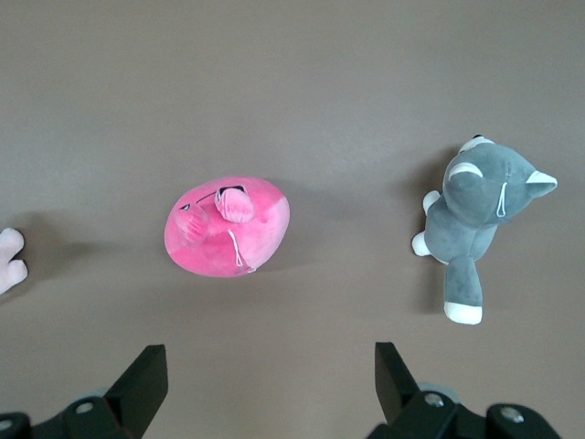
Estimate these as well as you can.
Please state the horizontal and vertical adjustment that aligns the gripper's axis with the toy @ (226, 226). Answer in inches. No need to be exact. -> Left 3 inches / up 1 inch.
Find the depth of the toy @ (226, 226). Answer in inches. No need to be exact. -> 18 inches.
